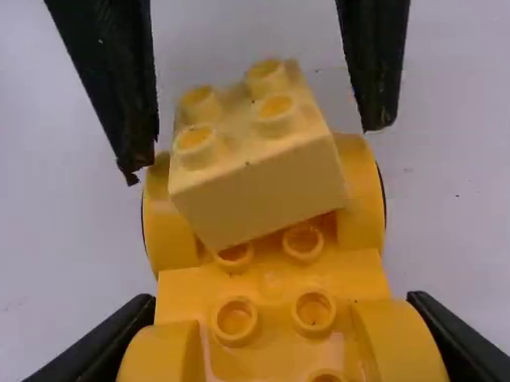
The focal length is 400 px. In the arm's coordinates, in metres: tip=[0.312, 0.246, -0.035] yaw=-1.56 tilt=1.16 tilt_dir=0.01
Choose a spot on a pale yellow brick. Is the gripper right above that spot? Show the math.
Pale yellow brick: pixel (262, 188)
Where the gripper would land: (285, 316)
Gap right in the image ~ -0.004 m
Gap up in the image ~ 0.012 m
Image right, in the arm's axes = (cos(yaw), sin(yaw)) = (cos(-1.56), sin(-1.56)) = (0.011, -1.000)
Image up, in the arm's axes = (-sin(yaw), cos(yaw)) = (1.000, 0.011)
Move = gap right * image right + gap up * image up = -0.004 * (0.011, -1.000) + 0.012 * (1.000, 0.011) = (0.012, 0.004) m
New position = tip + move = (0.312, 0.246) + (0.012, 0.004) = (0.324, 0.250) m
Distance to move = sqrt(0.012**2 + 0.004**2) = 0.013 m
Lined up (within 0.02 m)? 0.013 < 0.02, so yes
